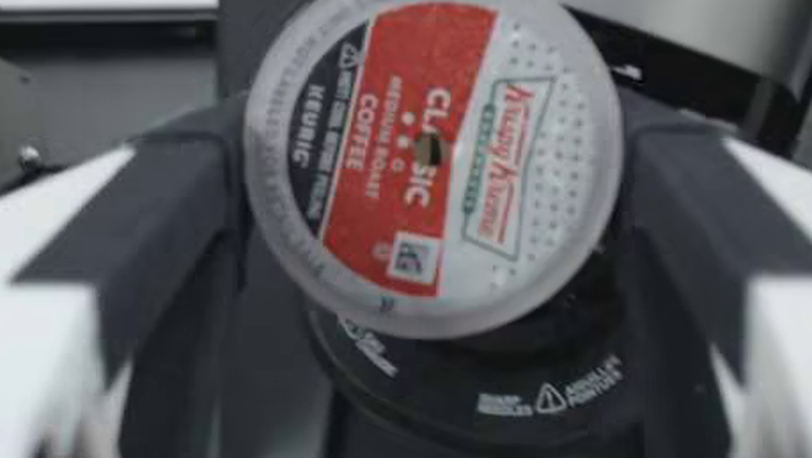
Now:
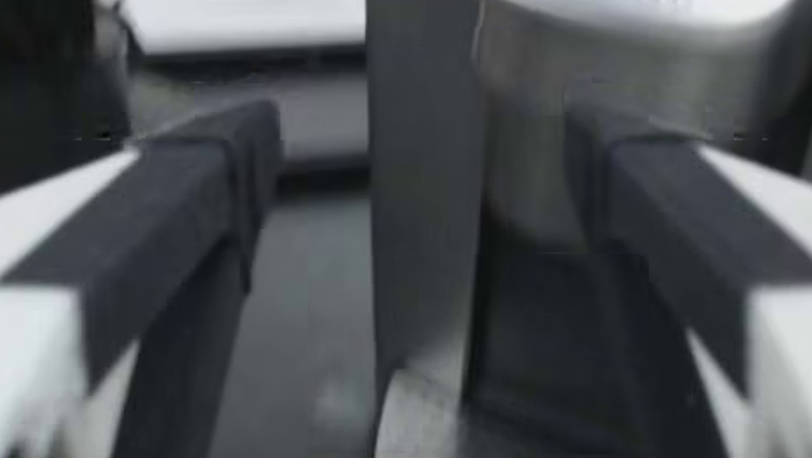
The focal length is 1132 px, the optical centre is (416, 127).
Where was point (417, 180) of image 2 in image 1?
[271, 282]
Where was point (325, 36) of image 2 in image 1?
[204, 9]
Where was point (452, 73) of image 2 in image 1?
hidden
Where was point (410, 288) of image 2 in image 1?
[261, 387]
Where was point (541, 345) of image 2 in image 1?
[407, 457]
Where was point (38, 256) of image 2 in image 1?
on the gripper
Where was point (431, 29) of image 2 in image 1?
hidden
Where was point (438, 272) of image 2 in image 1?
[293, 377]
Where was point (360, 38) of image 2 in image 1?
hidden
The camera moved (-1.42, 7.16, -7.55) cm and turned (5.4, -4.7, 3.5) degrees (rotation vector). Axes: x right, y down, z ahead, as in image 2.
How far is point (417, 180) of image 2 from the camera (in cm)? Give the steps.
In image 1: (271, 282)
Lens distortion: small
With the camera's turn undone = (271, 282) rotated by (-5.4, 4.7, -3.5) degrees = (376, 397)
Disparity in y = 397 - 180 = 217 px
Pixels from centre = 397 - 127 = 270 px
Depth = (focal length * move down - pixels from centre * move ahead) / disparity = (1132 * 7.16 - 270 * (-7.55)) / 217 = (8105.12 - (-2038.5)) / 217 = 10143.62 / 217 = 46.7 cm
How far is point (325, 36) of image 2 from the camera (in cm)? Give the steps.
In image 1: (204, 9)
Lens distortion: small
With the camera's turn undone = (204, 9) rotated by (-5.4, 4.7, -3.5) degrees = (296, 127)
Disparity in y = 127 - 36 = 91 px
Pixels from centre = 127 - 127 = 0 px
Depth = (focal length * move down - pixels from centre * move ahead) / disparity = (1132 * 7.16 - 0 * (-7.55)) / 91 = (8105.12 - 0) / 91 = 8105.12 / 91 = 89.1 cm
